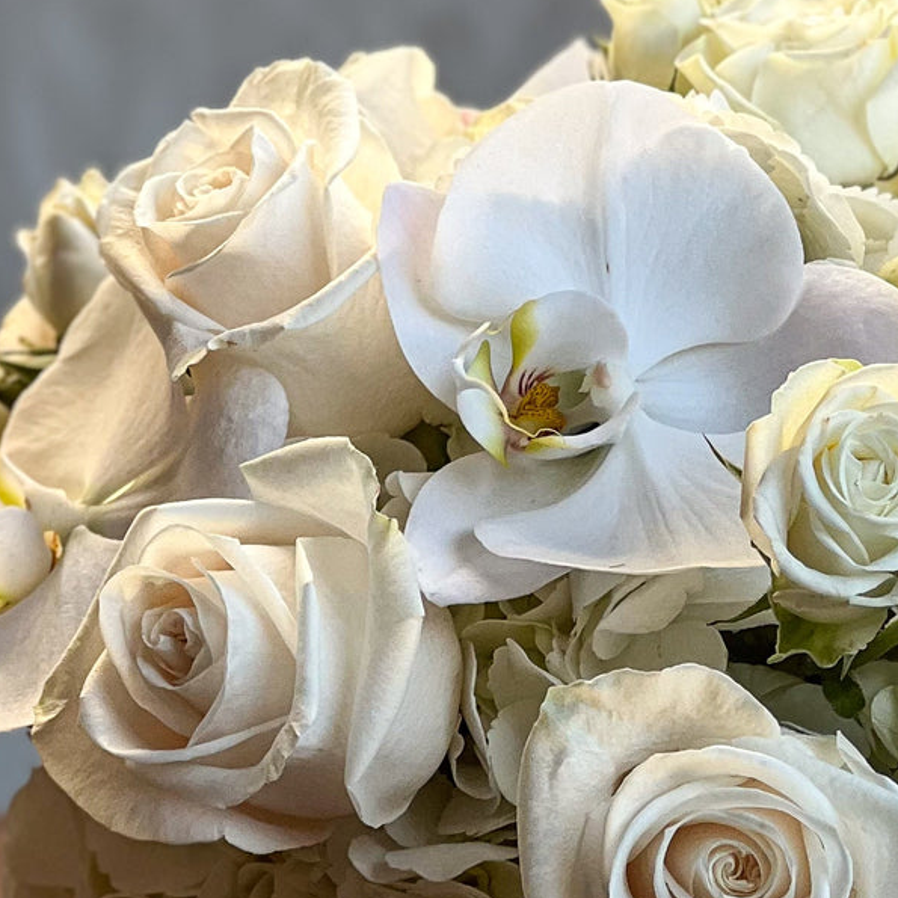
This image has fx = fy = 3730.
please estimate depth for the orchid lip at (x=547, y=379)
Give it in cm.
58.9 cm.
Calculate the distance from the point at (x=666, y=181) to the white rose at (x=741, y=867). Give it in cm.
11.5 cm.
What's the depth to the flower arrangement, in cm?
58.3 cm.
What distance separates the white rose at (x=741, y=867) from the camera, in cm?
54.2 cm.
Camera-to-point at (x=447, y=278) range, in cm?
58.4 cm.
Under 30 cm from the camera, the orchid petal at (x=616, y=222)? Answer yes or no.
No.
